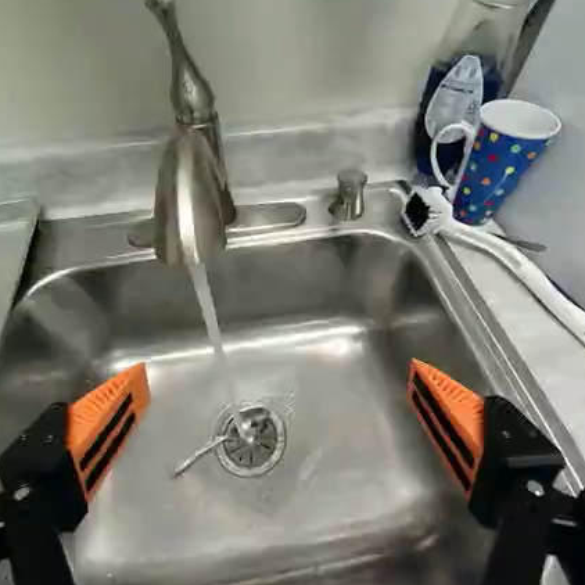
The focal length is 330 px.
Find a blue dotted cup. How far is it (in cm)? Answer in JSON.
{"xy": [516, 131], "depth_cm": 37.8}
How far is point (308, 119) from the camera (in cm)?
48.6
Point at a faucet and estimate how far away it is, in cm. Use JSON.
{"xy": [196, 211], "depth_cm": 22.6}
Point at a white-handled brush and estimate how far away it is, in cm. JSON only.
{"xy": [426, 210], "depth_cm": 43.6}
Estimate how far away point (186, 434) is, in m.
0.524
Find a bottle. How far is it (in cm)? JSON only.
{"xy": [485, 24], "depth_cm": 37.9}
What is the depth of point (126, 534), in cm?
44.7
